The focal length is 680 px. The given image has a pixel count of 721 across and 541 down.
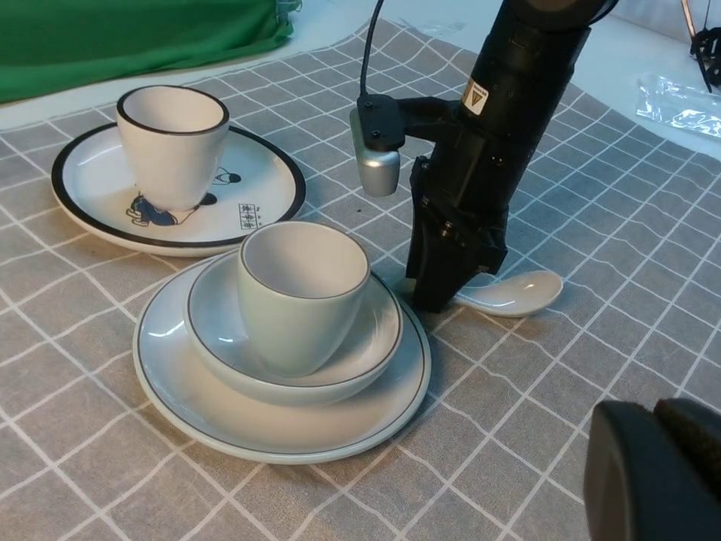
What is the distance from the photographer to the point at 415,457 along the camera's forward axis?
399 mm

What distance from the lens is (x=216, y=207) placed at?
551 millimetres

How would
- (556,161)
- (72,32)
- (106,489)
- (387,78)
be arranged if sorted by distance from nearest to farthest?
(106,489), (72,32), (556,161), (387,78)

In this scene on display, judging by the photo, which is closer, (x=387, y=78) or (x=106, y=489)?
(x=106, y=489)

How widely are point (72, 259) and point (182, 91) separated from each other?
15.2 centimetres

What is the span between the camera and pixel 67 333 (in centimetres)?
42.6

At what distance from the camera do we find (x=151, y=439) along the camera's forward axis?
1.223 ft

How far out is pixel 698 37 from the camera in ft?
3.955

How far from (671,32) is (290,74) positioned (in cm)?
84.4

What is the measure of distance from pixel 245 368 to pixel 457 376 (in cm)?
14.6

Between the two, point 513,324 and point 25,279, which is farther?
point 513,324

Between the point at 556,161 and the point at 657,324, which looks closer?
the point at 657,324

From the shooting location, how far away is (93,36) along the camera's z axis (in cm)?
66.9

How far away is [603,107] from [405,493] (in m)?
0.691

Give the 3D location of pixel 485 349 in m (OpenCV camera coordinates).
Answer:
(0.090, 0.057, 0.482)

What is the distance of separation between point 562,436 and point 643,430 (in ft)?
1.151

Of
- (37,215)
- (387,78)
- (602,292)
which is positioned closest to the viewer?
(37,215)

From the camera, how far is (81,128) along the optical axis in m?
0.616

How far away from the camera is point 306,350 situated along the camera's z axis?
1.258 feet

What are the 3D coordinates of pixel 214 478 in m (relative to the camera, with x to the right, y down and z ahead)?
(-0.077, 0.110, 0.360)

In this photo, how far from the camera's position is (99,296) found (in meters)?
0.454

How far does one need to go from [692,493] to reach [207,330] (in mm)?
332

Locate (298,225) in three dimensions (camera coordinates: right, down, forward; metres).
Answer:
(-0.037, -0.027, 0.406)
